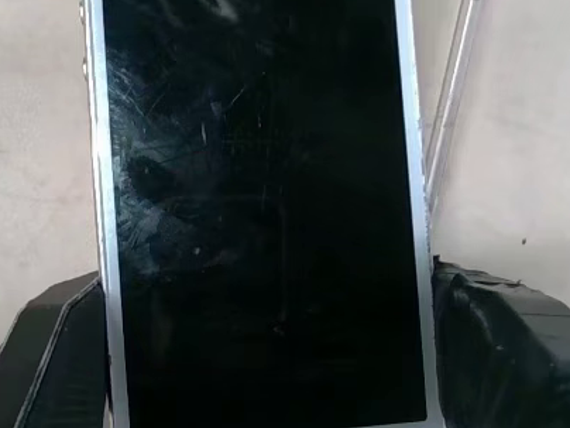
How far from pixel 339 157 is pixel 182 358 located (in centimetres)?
4.0

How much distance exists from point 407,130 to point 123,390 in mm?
61

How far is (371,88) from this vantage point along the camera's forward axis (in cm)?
9.3

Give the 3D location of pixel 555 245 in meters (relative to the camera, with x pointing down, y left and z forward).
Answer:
(0.006, -0.054, 0.119)

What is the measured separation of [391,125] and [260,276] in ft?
0.11

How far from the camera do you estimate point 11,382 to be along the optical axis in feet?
0.20

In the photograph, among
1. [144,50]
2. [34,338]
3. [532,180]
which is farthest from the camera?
[532,180]

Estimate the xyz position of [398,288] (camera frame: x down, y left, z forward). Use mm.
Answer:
(12, -18, 91)

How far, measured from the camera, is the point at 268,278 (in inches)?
3.47

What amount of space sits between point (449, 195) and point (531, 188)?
18 millimetres

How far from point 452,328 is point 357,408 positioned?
19 millimetres

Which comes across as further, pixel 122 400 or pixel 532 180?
pixel 532 180

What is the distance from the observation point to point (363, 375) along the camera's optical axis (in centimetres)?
8.9

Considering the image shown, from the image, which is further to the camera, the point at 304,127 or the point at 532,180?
the point at 532,180

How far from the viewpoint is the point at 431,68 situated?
0.383 ft

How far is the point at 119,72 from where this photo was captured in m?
0.09

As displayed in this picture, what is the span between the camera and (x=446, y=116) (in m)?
0.12

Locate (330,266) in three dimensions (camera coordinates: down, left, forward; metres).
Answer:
(0.008, -0.007, 0.090)

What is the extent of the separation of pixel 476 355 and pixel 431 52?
0.06m

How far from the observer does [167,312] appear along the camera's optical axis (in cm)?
8.5

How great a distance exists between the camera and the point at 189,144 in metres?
0.09

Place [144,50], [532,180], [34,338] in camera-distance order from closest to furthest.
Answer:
[34,338]
[144,50]
[532,180]
